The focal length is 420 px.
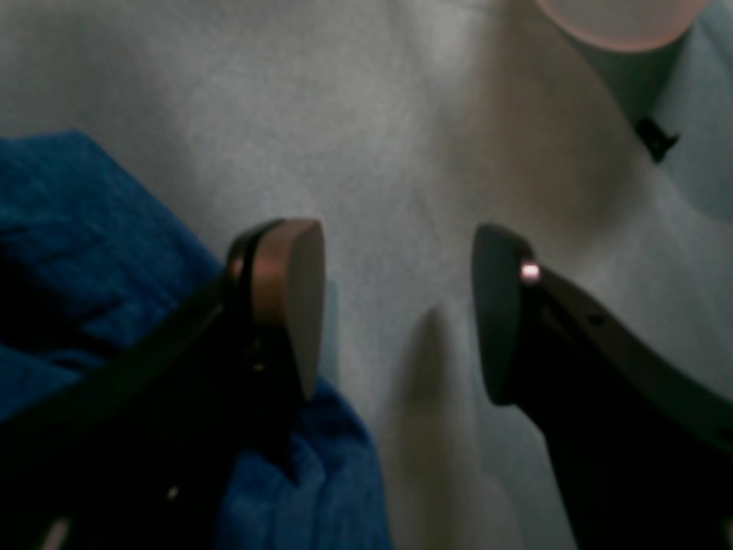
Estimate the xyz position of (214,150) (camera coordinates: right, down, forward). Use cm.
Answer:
(-4.6, -3.8, 13.1)

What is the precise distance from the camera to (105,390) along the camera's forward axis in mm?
63

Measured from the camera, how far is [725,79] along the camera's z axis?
15.9 centimetres

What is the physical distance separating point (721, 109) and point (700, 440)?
0.17 metres

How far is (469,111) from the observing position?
14.3cm

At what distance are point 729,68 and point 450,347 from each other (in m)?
0.17

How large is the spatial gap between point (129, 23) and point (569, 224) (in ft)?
0.52

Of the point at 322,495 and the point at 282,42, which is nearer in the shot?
the point at 322,495

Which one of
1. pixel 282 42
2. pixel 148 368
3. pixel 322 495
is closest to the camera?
pixel 148 368

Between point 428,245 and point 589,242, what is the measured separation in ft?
0.18

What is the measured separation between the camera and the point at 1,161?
114mm

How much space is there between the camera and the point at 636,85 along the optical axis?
0.15m

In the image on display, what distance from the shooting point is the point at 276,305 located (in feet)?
0.26

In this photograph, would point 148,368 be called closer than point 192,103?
Yes

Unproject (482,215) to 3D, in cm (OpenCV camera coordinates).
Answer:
(3.8, -2.0, 13.5)

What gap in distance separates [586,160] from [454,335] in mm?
80

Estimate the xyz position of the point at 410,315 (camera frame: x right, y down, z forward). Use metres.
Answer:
(0.014, 0.012, 0.126)

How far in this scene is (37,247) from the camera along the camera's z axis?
0.10m

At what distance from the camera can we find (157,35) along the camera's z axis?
5.41 inches

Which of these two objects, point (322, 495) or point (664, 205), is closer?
point (322, 495)

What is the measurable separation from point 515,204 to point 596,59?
2.83 inches

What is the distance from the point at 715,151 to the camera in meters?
0.15

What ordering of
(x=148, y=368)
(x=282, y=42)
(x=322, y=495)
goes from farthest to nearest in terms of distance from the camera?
(x=282, y=42) > (x=322, y=495) > (x=148, y=368)
